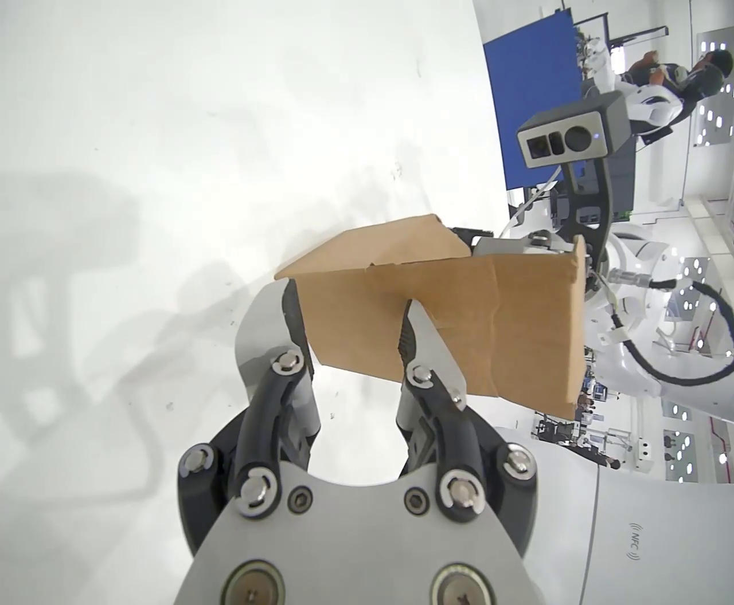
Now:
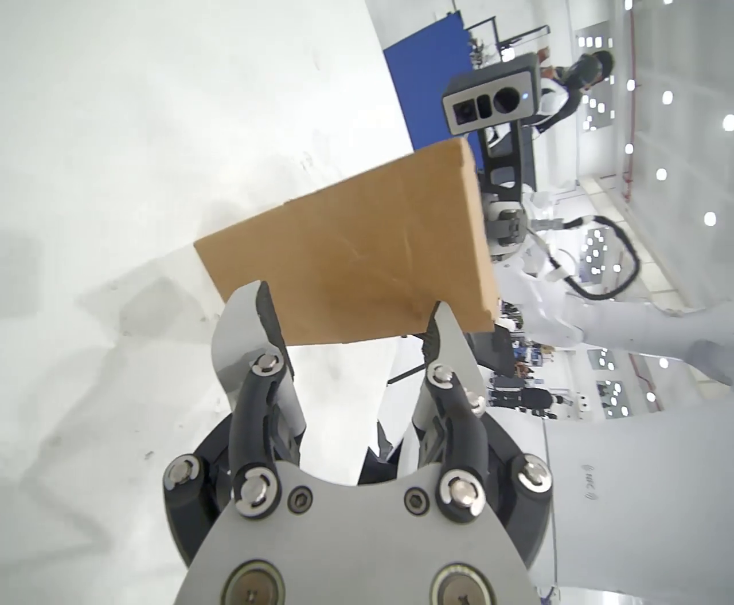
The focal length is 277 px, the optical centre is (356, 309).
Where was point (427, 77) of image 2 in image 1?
[526, 75]
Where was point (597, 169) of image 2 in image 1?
[706, 190]
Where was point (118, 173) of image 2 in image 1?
[241, 185]
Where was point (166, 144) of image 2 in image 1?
[281, 158]
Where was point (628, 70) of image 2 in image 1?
out of view
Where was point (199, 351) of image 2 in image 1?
hidden
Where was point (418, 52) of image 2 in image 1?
[519, 48]
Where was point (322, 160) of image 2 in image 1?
[410, 171]
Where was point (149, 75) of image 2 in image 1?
[272, 93]
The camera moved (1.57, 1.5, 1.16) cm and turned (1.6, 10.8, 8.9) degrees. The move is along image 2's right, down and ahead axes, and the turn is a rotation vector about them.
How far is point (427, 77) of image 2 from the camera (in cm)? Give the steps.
In image 1: (526, 75)
Lens distortion: too large to triangulate
Estimated depth ≈ 115.7 cm
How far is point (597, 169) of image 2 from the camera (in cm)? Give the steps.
In image 1: (706, 190)
Lens distortion: too large to triangulate
Estimated depth ≈ 575.5 cm
